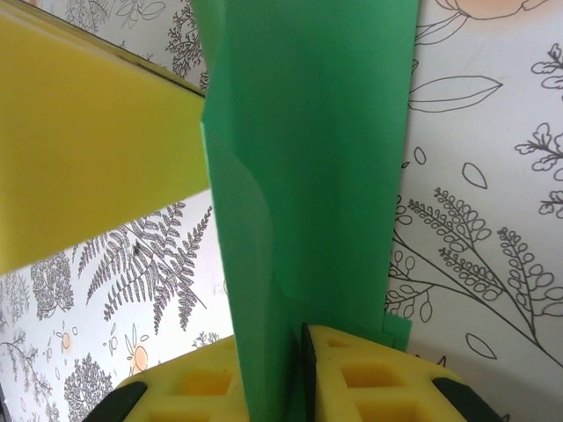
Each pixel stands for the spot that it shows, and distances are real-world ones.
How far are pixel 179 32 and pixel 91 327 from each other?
0.155 metres

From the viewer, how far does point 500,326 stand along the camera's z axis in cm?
7.1

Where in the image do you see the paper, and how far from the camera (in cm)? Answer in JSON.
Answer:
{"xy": [318, 149], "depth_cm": 8.8}

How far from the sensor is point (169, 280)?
0.142 meters

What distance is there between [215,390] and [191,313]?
0.066 m

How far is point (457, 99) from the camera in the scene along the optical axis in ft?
0.260

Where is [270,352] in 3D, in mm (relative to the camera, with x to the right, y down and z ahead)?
(-3, 27, 65)

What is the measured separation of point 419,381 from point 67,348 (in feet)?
0.682

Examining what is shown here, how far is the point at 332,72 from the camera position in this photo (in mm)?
88

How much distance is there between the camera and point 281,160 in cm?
8.4

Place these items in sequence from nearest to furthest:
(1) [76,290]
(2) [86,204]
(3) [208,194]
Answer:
(2) [86,204], (3) [208,194], (1) [76,290]

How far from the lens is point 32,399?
22.4 cm

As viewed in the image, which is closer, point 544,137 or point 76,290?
point 544,137

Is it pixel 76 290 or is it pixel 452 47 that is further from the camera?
pixel 76 290

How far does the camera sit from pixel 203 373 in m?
0.070

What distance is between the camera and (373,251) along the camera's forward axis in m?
0.085

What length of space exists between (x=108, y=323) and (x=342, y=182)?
14.6 cm

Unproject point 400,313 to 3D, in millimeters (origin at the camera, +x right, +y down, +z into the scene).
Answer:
(28, 25, 84)
